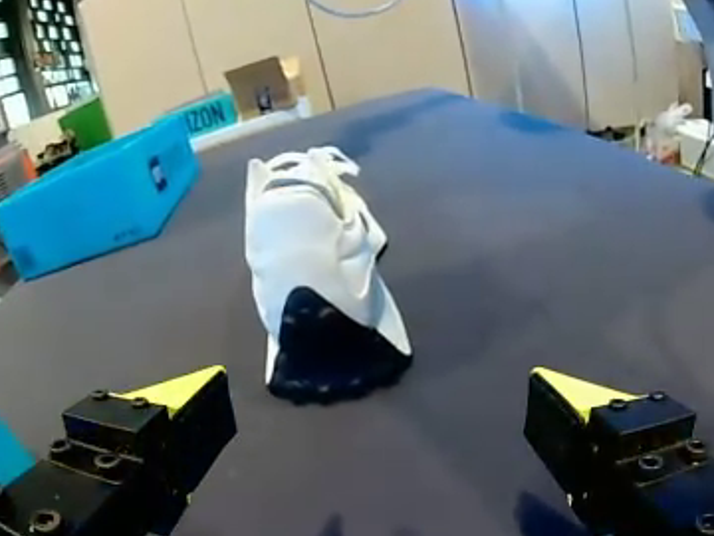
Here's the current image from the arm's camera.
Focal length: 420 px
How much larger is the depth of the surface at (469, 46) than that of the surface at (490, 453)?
1.93 m.
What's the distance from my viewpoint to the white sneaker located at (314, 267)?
0.20 m.
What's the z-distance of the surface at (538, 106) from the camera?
2.30 m.
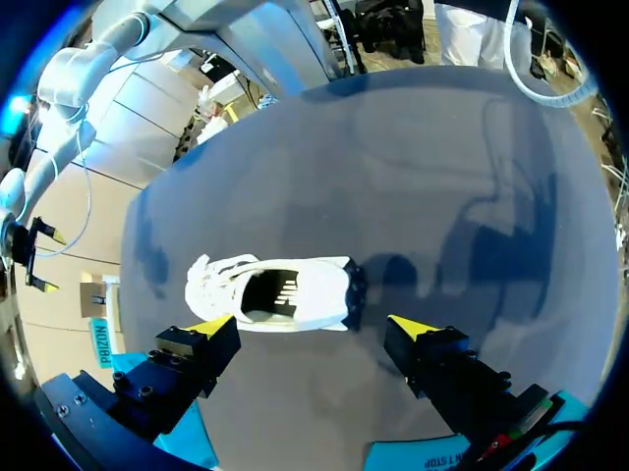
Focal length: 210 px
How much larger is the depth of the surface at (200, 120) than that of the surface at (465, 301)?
1.89 m.
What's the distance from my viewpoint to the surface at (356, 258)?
0.26 m.
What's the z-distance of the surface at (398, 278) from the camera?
0.23 m.
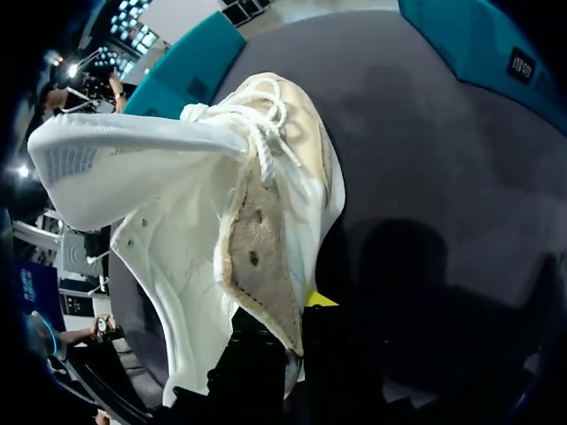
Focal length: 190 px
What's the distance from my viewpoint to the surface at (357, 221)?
0.14 m.
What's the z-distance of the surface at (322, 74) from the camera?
0.19 m.
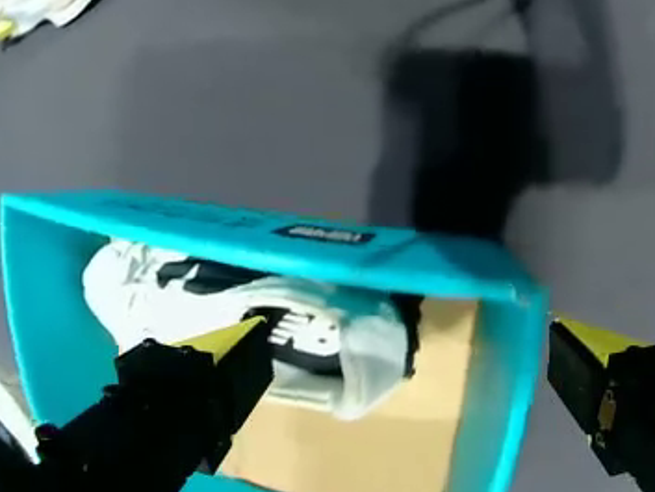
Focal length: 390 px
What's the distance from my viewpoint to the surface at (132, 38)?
0.34 m.
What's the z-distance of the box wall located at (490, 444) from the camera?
0.18 m.
